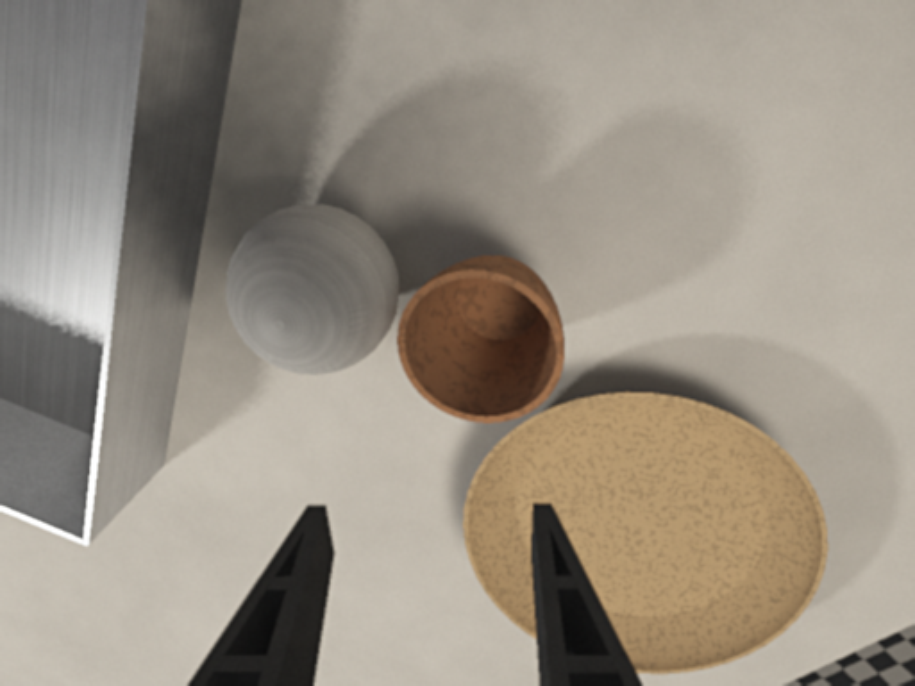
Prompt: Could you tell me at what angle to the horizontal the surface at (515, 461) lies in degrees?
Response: about 34°

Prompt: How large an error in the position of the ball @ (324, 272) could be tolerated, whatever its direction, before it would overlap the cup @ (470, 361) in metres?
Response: about 0.006 m

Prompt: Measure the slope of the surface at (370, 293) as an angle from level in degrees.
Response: about 63°

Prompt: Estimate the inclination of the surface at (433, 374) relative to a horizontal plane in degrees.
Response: about 82°

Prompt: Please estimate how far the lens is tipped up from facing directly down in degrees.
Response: about 28°

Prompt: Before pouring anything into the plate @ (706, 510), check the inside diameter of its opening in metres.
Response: about 0.129 m

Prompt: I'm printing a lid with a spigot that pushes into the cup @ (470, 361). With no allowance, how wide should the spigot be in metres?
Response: about 0.048 m

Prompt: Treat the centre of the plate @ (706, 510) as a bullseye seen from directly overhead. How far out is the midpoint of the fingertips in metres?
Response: about 0.110 m

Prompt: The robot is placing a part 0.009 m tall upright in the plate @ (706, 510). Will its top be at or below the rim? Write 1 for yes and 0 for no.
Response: 1

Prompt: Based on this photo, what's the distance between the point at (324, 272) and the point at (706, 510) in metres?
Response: about 0.170 m

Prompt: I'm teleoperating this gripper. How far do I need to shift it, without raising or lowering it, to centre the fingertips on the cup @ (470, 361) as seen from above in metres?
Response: about 0.013 m

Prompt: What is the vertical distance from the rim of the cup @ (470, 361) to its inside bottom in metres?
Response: about 0.039 m

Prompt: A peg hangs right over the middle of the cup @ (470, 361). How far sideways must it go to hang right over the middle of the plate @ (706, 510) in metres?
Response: about 0.105 m

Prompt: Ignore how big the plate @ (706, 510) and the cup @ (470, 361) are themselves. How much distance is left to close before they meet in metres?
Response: about 0.016 m

